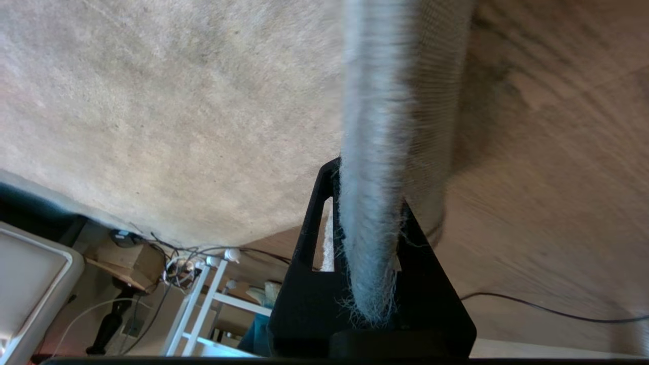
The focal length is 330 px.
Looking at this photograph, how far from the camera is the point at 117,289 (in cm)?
164.7

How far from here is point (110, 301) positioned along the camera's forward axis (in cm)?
164.9

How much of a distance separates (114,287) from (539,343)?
1853mm

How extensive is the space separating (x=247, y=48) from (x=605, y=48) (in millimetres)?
301

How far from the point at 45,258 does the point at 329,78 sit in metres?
1.241

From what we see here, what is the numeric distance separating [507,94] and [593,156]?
13.2 centimetres

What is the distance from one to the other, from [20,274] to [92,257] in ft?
0.713

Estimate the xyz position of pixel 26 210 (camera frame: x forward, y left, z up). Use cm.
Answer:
(120.7, 107.9, -8.5)

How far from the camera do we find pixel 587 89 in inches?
11.08

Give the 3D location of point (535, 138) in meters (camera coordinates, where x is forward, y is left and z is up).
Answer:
(0.342, -0.218, 0.050)

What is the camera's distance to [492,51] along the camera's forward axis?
0.272m

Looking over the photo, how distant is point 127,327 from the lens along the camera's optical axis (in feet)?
5.522

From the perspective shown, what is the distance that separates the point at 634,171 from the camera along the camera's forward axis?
349 millimetres

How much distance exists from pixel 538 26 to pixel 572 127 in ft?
0.408

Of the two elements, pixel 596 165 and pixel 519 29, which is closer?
pixel 519 29

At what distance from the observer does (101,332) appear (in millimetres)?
1643

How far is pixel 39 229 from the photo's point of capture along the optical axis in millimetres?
1221

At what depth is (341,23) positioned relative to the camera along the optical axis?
0.930 feet

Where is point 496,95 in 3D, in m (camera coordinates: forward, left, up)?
(0.308, -0.160, 0.085)
